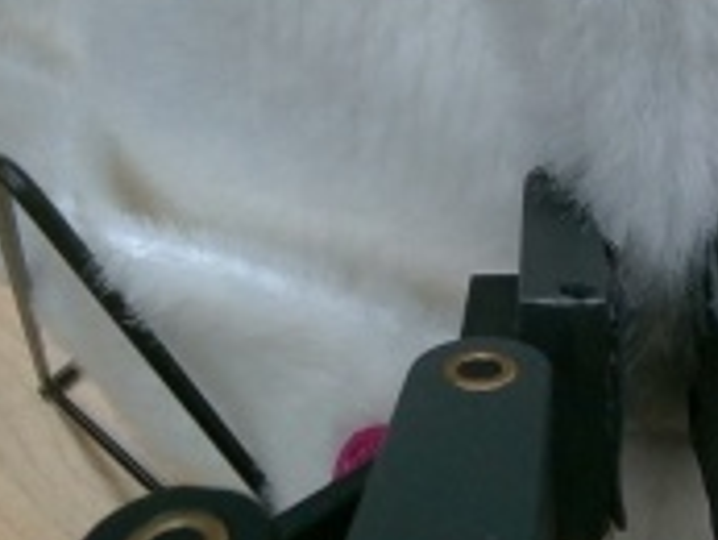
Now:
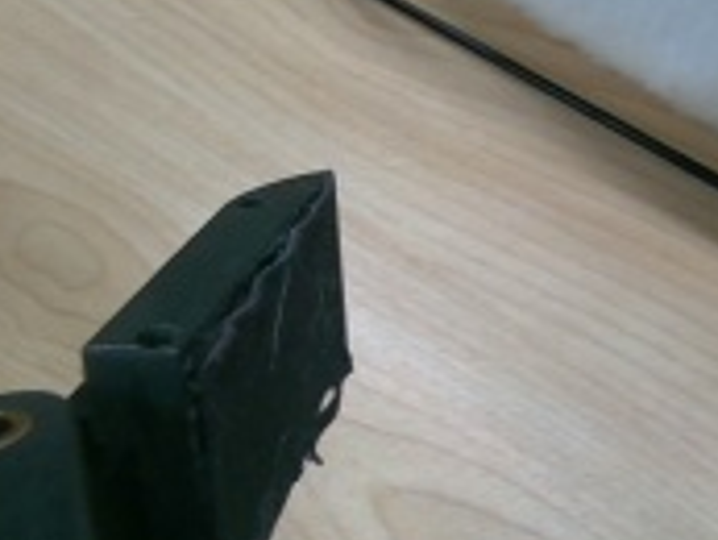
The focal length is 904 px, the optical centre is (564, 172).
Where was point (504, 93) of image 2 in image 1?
out of view
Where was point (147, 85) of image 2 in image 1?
out of view
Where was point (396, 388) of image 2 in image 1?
out of view
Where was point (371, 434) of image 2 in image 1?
out of view
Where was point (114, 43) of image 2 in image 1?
out of view
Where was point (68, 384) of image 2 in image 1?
out of view
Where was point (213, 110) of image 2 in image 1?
out of view
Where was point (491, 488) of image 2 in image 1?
out of view
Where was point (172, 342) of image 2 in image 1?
on the gripper
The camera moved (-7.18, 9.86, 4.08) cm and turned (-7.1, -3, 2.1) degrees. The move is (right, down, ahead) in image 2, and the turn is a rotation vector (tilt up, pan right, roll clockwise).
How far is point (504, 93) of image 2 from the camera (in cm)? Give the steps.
Same point in image 1: out of view, so can't triangulate
Depth by eye ≈ 23.1 cm
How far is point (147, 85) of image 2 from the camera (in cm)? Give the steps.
Same point in image 1: out of view, so can't triangulate
Depth by eye ≈ 23.1 cm
